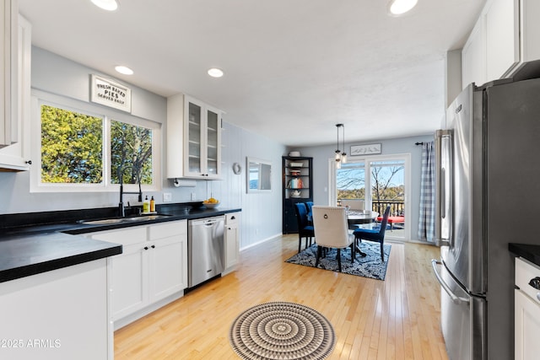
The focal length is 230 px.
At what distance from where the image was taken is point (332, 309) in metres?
2.31

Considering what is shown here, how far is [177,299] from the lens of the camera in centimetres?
251

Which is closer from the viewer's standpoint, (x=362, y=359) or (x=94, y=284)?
(x=94, y=284)

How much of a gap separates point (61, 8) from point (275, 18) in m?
1.45

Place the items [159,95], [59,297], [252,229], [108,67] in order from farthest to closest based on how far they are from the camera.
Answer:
[252,229], [159,95], [108,67], [59,297]

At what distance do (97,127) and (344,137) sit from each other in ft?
15.1

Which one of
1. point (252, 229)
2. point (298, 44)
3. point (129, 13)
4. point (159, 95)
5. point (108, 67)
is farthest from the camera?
point (252, 229)

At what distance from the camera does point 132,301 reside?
2045 mm

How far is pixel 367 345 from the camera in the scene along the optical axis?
180cm

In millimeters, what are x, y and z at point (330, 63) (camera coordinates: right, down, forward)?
(577, -1114, 2184)

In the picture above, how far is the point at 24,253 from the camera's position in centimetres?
100

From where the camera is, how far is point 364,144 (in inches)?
223

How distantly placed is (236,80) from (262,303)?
96.6 inches

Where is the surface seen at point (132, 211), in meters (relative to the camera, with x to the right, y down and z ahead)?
(-1.58, 0.36, 2.61)

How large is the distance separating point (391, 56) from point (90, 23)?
2.44 meters

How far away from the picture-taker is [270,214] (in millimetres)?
5512

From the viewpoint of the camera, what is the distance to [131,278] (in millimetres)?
2047

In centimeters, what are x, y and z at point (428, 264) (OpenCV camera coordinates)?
(252, 135, 364)

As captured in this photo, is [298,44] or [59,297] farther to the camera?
[298,44]

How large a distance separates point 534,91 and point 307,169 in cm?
527

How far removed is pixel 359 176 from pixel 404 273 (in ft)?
9.74

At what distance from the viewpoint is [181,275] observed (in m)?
2.53

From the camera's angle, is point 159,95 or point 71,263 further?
point 159,95
